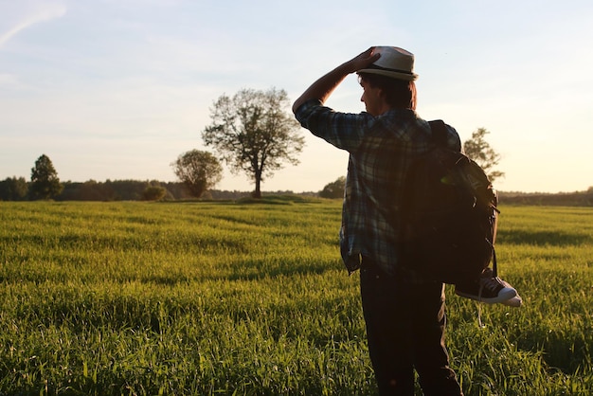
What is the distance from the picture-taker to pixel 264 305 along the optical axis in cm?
602

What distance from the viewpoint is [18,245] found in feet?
33.4

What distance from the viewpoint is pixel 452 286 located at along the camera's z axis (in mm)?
7199

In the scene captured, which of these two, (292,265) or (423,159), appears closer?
(423,159)

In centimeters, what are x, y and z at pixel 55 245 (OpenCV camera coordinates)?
(-518, 103, 1062)

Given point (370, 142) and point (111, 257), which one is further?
point (111, 257)

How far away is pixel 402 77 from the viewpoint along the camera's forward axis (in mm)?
2523

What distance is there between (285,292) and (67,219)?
1011cm

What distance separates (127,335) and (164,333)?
44cm

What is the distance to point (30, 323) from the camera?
16.7 feet

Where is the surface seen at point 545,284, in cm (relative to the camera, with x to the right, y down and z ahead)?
(387, 135, 768)

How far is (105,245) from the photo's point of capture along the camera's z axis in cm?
1120

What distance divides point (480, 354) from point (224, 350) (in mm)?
2234

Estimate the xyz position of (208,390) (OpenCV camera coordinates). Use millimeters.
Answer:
(-629, 1384, 3545)

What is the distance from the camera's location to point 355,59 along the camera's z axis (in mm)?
2701

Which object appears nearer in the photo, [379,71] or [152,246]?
[379,71]

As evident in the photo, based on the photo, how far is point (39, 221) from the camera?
45.8ft

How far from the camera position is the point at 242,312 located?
590 cm

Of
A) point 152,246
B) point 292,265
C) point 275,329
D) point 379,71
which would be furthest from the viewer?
point 152,246

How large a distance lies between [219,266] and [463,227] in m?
7.39

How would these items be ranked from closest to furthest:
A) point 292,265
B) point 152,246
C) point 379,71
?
1. point 379,71
2. point 292,265
3. point 152,246

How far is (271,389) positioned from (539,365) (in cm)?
220

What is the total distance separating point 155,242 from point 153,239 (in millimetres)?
249
